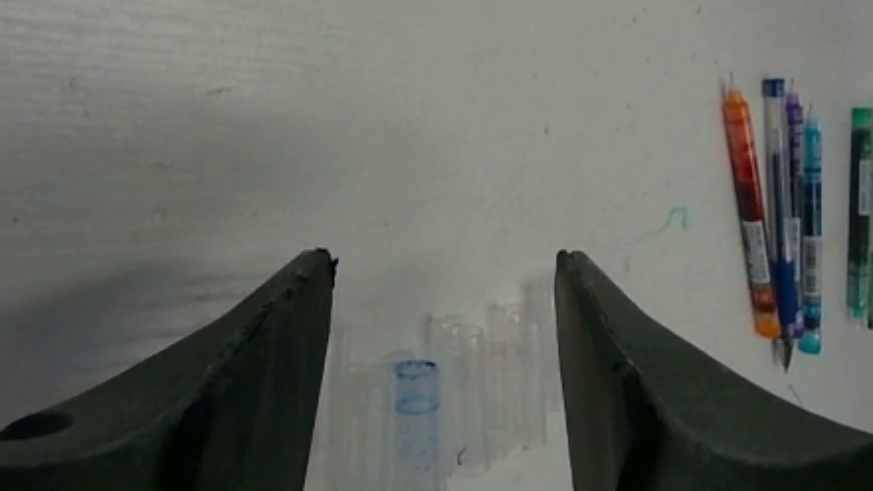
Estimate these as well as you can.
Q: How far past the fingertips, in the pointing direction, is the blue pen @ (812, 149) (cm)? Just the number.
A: 16.2
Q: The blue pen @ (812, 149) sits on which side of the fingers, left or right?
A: right
